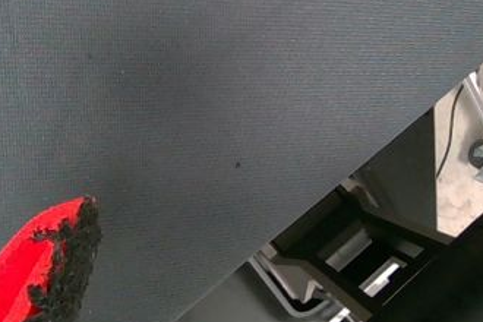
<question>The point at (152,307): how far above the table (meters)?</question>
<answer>0.000 m</answer>
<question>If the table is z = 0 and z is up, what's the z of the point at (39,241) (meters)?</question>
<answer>0.076 m</answer>
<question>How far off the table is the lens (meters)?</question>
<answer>0.157 m</answer>
